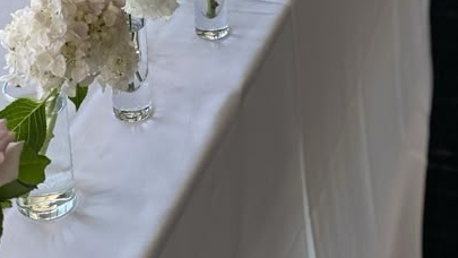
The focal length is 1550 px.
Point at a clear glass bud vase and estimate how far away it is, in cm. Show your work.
Position in the image: (59, 165)
Endpoints: (49, 95), (53, 218)
Span in pixels = sqrt((53 - 49)^2 + (218 - 95)^2) = 123 px
Physical span ≈ 13.8 cm
Depth = focal length * physical span / span in pixels = 1550 * 13.8 / 123 = 173.9 cm
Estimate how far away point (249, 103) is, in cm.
200.3
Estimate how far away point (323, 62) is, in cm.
239.9
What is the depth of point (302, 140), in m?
2.251
